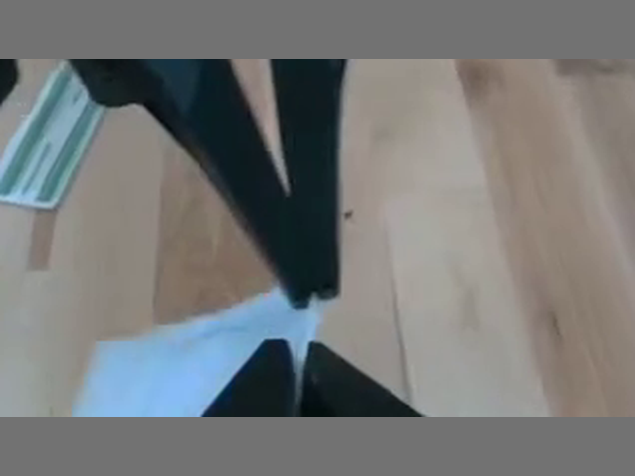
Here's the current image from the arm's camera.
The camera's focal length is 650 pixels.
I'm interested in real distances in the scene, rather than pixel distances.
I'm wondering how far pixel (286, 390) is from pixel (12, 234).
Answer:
20.9cm
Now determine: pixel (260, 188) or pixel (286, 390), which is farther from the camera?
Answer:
Pixel (260, 188)
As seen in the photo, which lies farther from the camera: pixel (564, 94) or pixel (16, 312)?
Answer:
Pixel (564, 94)
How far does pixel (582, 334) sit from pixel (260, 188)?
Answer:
16.2cm
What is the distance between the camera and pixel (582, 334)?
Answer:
23.7cm
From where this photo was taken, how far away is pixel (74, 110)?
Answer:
29.4cm
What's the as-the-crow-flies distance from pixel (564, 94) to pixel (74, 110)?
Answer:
22.1cm
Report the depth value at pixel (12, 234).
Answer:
25.5cm
